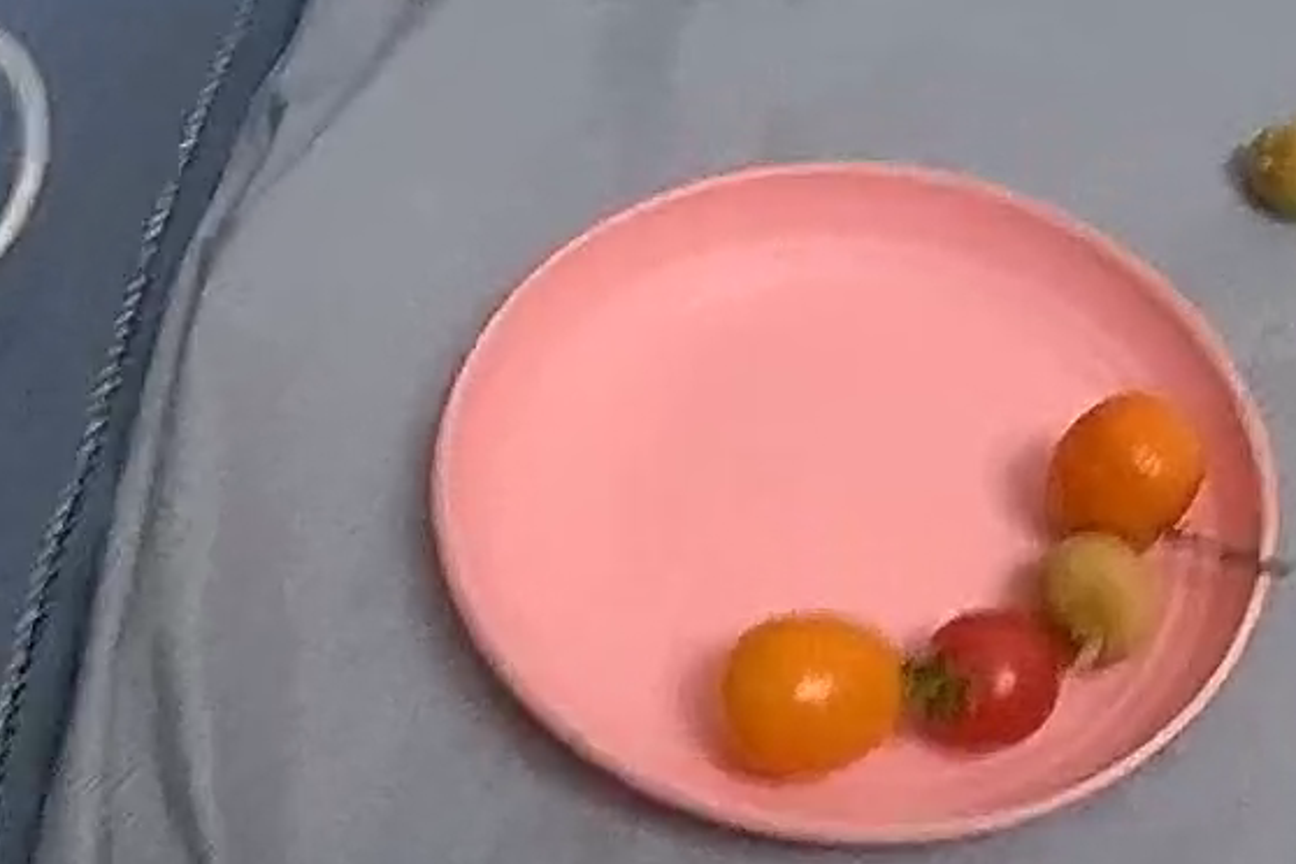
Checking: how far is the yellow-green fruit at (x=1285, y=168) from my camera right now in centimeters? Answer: That's 48.8 centimeters.
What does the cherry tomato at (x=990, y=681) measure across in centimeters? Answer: 3.7 centimeters, roughly.
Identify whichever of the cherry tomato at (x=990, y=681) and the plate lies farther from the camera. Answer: The plate is farther.
